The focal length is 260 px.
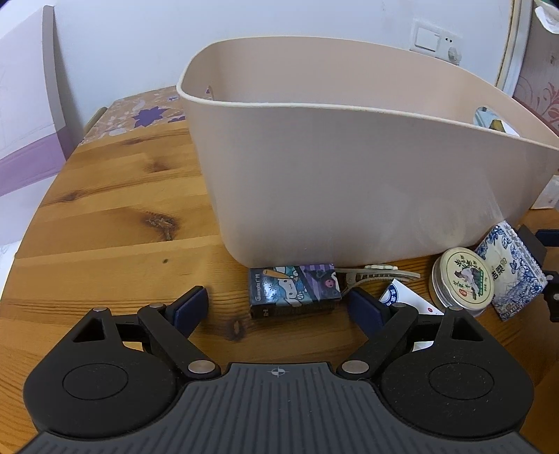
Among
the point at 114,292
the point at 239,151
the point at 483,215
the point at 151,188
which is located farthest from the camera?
the point at 151,188

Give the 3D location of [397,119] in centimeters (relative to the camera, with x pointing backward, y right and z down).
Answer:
(-7.7, 4.0, -3.8)

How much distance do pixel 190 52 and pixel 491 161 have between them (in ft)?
1.751

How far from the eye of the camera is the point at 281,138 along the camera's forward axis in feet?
0.276

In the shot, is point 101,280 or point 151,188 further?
point 151,188

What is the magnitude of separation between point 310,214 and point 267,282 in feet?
0.163

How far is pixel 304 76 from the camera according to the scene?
0.239 meters

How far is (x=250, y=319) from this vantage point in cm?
15.3

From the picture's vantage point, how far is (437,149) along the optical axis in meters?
0.088

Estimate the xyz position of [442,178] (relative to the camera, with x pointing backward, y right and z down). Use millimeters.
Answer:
(-102, 76, -24)

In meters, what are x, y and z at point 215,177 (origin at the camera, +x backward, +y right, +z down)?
(-0.108, -0.027, -0.022)

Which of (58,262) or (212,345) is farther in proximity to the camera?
(58,262)

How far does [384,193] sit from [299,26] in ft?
1.630

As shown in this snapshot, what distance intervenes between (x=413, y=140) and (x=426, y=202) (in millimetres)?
45

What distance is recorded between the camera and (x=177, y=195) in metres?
0.226

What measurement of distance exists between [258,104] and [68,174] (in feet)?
1.098

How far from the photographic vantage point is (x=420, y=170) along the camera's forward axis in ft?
0.320

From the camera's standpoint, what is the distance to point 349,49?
22.0cm

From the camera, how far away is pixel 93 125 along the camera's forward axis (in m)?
0.368

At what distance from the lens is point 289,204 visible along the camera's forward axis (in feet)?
0.369

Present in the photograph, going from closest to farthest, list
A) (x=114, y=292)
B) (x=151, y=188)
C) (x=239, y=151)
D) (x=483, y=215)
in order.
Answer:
(x=239, y=151), (x=483, y=215), (x=114, y=292), (x=151, y=188)

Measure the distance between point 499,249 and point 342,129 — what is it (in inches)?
6.37

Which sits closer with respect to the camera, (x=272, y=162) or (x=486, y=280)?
(x=272, y=162)
